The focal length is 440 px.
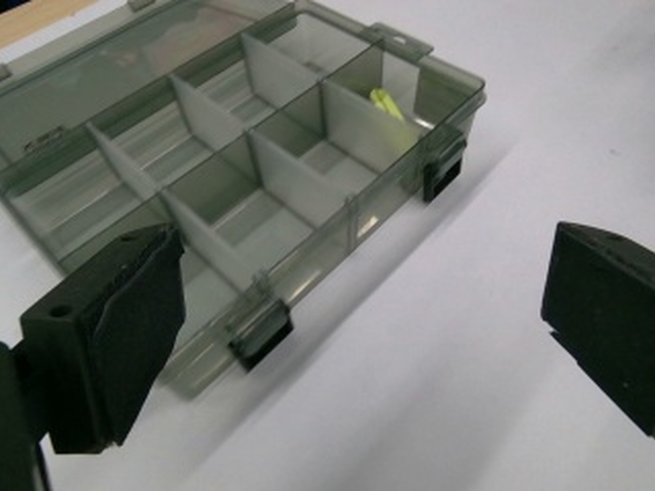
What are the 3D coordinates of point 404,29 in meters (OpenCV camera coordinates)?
(0.054, -0.153, 0.312)

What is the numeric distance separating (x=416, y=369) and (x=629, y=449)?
79mm

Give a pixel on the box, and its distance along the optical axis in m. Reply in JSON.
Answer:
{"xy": [238, 154], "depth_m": 0.205}

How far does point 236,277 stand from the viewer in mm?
182

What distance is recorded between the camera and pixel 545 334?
0.183 metres

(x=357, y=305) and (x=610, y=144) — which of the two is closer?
(x=357, y=305)

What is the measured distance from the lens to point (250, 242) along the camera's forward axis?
216mm

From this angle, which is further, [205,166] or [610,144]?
[610,144]

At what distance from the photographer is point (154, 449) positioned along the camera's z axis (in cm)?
16.5

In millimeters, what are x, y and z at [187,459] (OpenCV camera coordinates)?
(-51, 78, 162)

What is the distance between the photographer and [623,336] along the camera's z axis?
7.7 cm

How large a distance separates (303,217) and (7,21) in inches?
13.31

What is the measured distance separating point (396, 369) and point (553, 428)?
0.061m

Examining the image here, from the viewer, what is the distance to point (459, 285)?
197mm

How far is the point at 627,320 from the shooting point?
0.076 metres

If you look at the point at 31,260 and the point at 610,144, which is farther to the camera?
the point at 610,144

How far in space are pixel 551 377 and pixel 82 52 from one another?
0.346 m

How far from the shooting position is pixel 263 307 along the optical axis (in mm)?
163
